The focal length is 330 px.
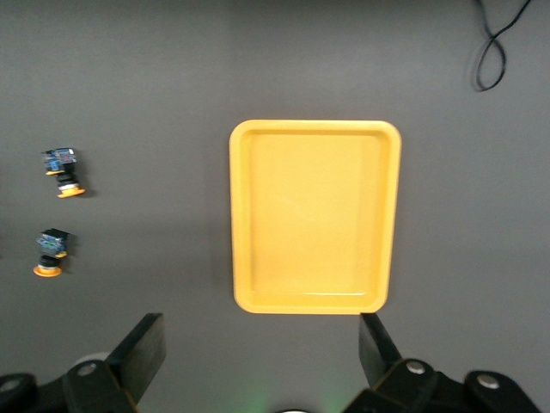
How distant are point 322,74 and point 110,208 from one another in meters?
0.424

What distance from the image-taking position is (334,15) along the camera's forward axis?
49.3 centimetres

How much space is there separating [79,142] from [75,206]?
11.5 centimetres

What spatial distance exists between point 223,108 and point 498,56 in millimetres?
429

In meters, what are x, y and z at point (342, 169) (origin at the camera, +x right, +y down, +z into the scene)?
(0.107, -0.062, 0.548)

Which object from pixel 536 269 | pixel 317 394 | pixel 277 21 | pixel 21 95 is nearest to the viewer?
pixel 277 21

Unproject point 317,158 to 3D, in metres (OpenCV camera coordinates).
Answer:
(0.065, -0.080, 0.544)

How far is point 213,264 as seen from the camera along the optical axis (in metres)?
0.600

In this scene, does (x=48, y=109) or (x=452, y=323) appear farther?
(x=452, y=323)

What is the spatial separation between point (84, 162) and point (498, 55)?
683mm

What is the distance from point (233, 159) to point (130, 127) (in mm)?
183

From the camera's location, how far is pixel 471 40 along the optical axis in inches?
19.53

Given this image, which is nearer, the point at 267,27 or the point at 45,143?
the point at 267,27

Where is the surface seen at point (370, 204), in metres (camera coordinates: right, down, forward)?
(0.157, -0.006, 0.560)

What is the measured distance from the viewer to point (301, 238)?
0.580 metres

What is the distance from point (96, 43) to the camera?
1.681 ft

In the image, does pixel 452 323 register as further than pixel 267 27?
Yes

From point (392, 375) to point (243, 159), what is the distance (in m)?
0.459

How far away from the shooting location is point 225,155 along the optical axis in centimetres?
55.0

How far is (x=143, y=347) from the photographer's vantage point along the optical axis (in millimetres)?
129

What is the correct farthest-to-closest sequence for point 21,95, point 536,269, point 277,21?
1. point 536,269
2. point 21,95
3. point 277,21

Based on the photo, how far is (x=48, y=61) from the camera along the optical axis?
522 mm

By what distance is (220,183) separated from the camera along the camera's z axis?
56.2 cm
